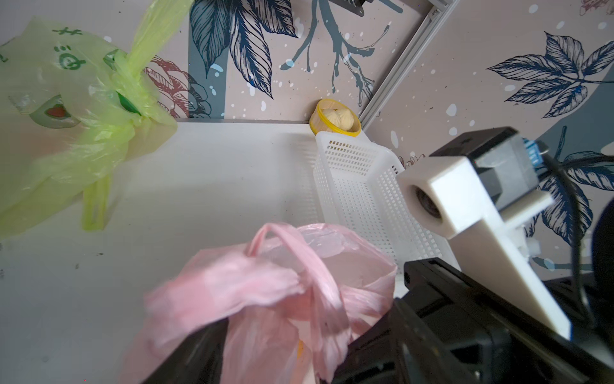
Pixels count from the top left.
Input: If I'm the end effector, what's the offset to the bag at column 84, row 117 from my fingertips?
Output: left by 24.0 cm, then up by 4.6 cm, then forward by 17.8 cm
